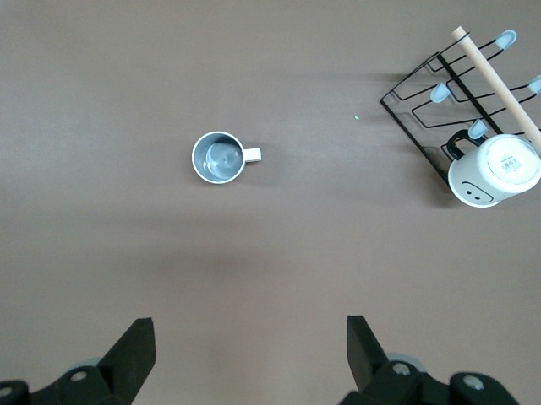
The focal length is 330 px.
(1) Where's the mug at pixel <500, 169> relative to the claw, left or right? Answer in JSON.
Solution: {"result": "right"}
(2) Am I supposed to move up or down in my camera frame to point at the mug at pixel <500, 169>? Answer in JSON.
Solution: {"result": "up"}
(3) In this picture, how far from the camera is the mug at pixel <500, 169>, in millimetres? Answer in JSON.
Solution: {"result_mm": 440}
